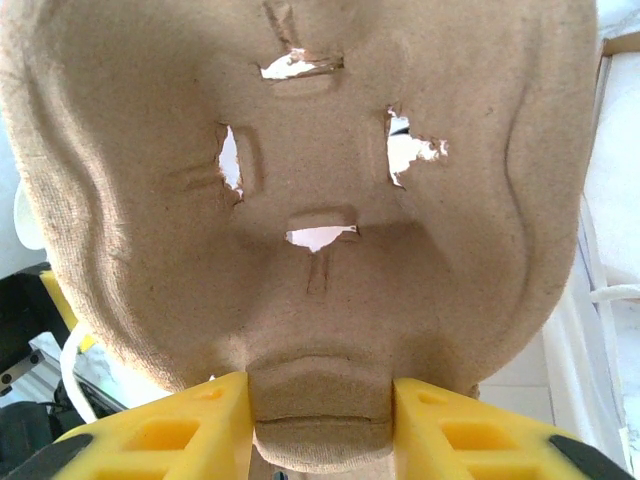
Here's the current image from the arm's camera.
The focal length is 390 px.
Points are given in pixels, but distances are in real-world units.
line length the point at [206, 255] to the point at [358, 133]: 5.2 centimetres.
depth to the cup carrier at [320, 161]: 11.0 centimetres.
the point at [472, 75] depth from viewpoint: 7.7 centimetres.
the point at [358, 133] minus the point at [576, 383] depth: -23.6 centimetres.
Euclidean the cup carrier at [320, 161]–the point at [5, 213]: 80.6 centimetres.
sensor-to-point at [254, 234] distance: 11.6 centimetres.
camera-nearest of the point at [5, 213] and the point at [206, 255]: The point at [206, 255].
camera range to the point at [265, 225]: 11.6 centimetres.
